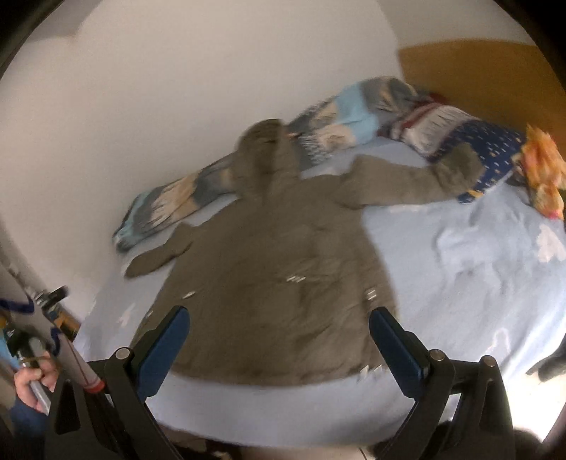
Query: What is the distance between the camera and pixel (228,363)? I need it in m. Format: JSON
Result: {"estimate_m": 0.364}
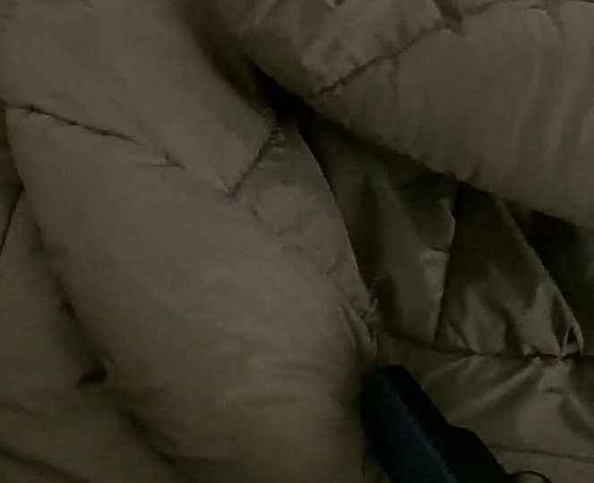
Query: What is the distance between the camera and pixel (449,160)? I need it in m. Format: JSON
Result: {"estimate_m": 0.107}
